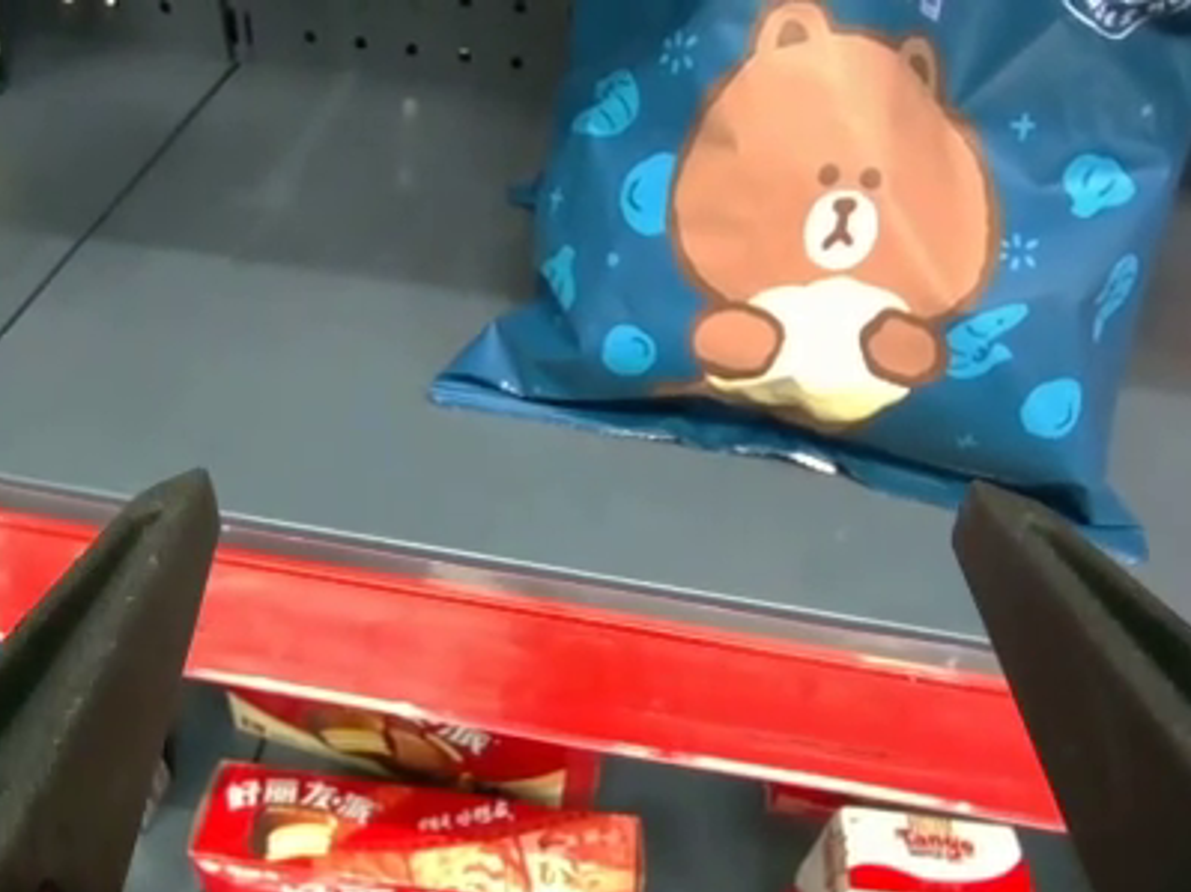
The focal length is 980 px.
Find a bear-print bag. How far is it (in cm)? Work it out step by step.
Pixel: (858, 183)
Opposite edges: (551, 160), (1144, 269)
Size in the image = sqrt((1144 - 551)^2 + (269 - 160)^2) = 603 px
Physical size ≈ 16.7 cm
Distance = focal length * physical size / size in the image = 980 * 16.7 / 603 = 27.1 cm
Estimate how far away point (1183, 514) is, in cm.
30.8
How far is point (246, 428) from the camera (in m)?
0.30
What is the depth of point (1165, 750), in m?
0.08
